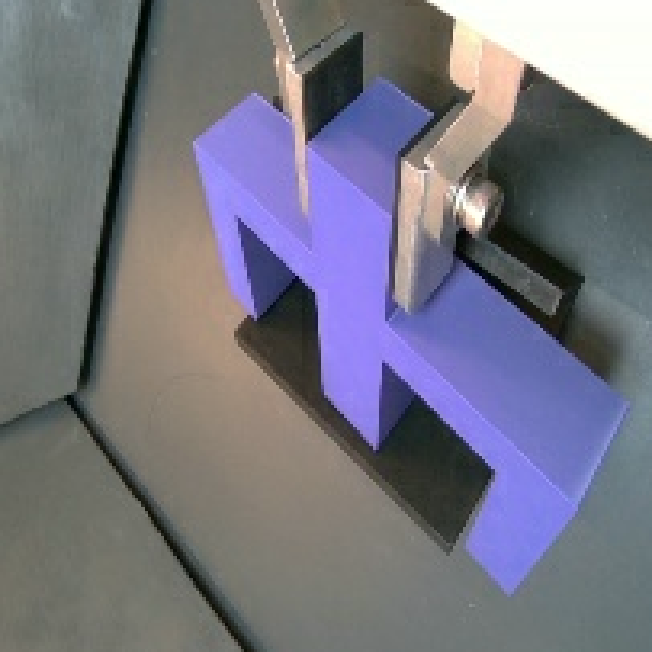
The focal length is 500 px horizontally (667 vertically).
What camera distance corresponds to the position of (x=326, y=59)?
13.0cm

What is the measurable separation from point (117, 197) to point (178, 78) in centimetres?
8.3

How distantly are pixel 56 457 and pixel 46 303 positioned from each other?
0.087m

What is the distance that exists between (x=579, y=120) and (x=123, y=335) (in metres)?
0.293

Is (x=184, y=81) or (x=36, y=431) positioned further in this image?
(x=36, y=431)

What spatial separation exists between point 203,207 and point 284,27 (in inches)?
7.09

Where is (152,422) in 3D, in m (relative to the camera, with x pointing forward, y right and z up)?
(0.341, -0.117, -0.049)

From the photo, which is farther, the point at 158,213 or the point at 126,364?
the point at 126,364

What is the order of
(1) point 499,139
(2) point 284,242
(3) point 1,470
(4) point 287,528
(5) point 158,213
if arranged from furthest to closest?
(3) point 1,470, (5) point 158,213, (4) point 287,528, (1) point 499,139, (2) point 284,242

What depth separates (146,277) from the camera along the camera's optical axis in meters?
0.329

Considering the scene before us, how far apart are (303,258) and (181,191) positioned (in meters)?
0.163

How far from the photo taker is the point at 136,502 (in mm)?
348

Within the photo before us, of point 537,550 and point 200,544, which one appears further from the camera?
point 200,544

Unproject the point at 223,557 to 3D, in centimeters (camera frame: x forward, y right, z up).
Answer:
(31.4, -6.4, -10.9)

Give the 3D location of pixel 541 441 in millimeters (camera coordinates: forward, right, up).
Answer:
(129, 57, -23)

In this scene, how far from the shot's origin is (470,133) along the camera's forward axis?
109 millimetres

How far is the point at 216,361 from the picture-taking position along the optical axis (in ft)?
0.983

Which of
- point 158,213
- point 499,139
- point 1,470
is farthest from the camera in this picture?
point 1,470

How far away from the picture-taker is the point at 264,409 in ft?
0.924

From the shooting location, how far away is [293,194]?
0.172 meters

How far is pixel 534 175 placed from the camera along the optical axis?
0.191 m

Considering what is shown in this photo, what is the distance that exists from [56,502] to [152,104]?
0.218m

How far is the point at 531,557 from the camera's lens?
14.8cm
